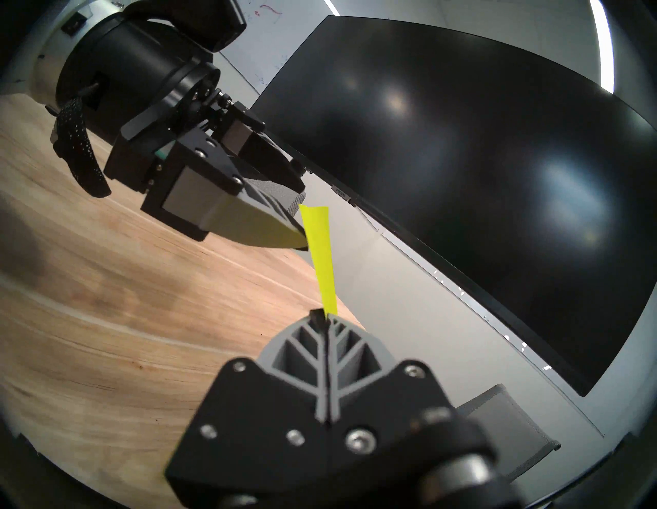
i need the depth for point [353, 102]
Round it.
The depth is 43 centimetres.
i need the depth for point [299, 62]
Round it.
The depth is 55 centimetres.
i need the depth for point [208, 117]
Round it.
The depth is 18 centimetres.
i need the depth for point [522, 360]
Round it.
The depth is 180 centimetres.
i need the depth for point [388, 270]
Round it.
The depth is 285 centimetres.
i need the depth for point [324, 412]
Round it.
The depth is 6 centimetres.
